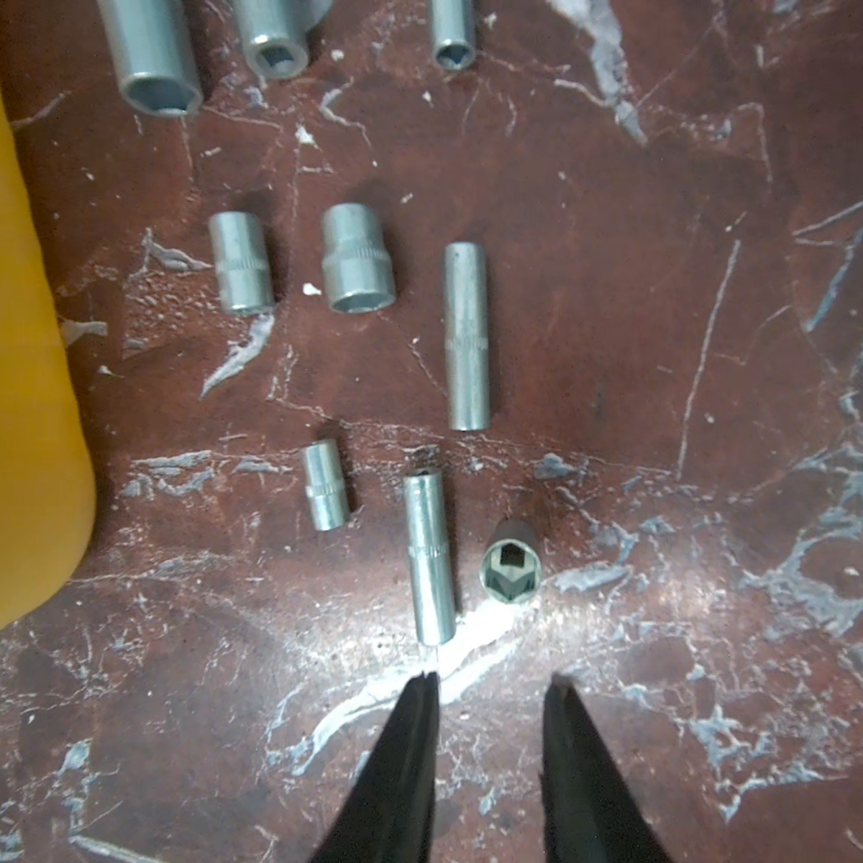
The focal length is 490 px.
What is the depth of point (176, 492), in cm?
15.9
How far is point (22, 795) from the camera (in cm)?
18.2
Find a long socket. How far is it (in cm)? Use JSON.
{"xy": [465, 262], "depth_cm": 12.7}
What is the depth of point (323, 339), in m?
0.15
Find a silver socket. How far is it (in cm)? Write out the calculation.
Pixel: (422, 490)
Opposite edges: (421, 471), (437, 644)
Span in the image = sqrt((437 - 421)^2 + (644 - 471)^2) = 174 px
Physical span ≈ 4.8 cm
Depth = focal length * physical span / span in the image = 490 * 4.8 / 174 = 13.5 cm
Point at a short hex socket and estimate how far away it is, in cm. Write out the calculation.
Pixel: (235, 229)
Opposite edges: (215, 267), (266, 259)
Span in the image = sqrt((266 - 215)^2 + (267 - 259)^2) = 52 px
Physical span ≈ 1.4 cm
Depth = focal length * physical span / span in the image = 490 * 1.4 / 52 = 13.2 cm
